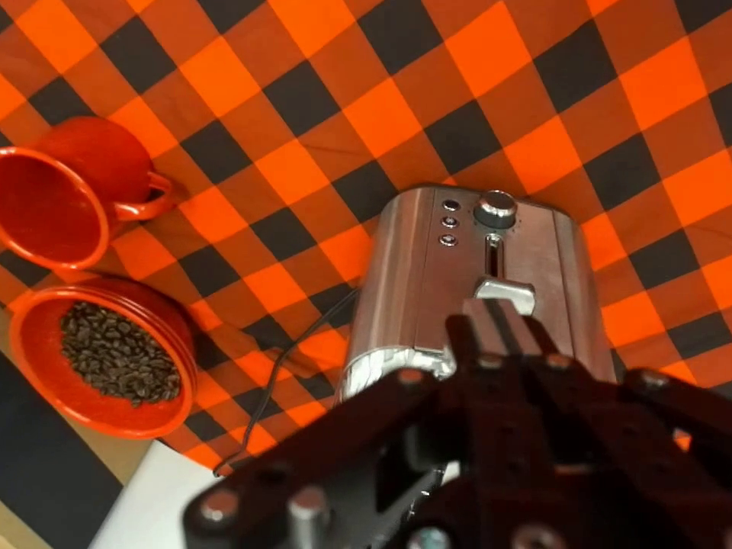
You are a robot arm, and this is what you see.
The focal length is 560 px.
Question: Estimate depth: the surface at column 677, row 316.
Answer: 43.0 cm

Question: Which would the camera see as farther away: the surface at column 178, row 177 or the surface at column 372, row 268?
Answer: the surface at column 178, row 177

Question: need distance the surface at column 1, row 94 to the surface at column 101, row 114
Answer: 7.8 cm

